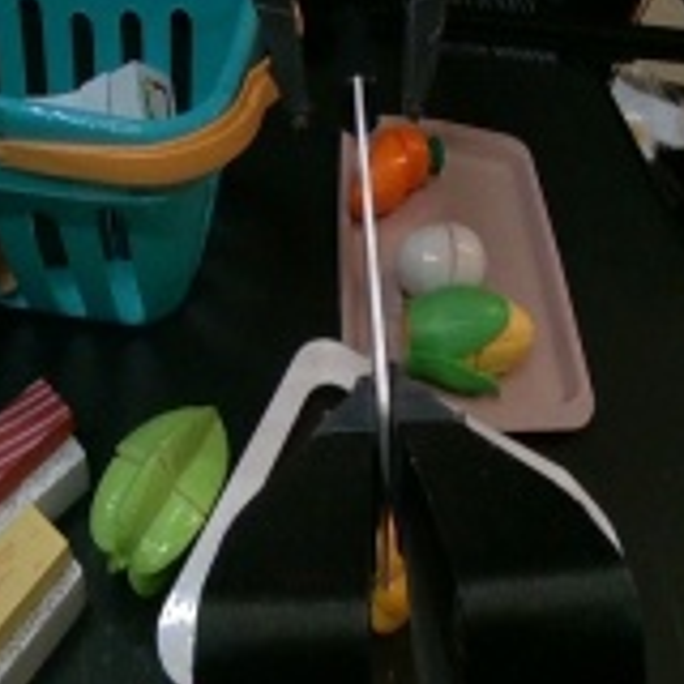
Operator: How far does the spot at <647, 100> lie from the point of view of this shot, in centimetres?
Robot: 104.5cm
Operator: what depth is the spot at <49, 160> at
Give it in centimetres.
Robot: 28.5cm
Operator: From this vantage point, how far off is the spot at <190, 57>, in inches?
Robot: 18.2in
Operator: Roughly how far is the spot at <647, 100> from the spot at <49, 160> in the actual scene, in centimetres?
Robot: 100.2cm
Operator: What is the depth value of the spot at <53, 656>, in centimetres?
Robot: 30.5cm
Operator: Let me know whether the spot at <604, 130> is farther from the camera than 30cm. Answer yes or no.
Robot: Yes
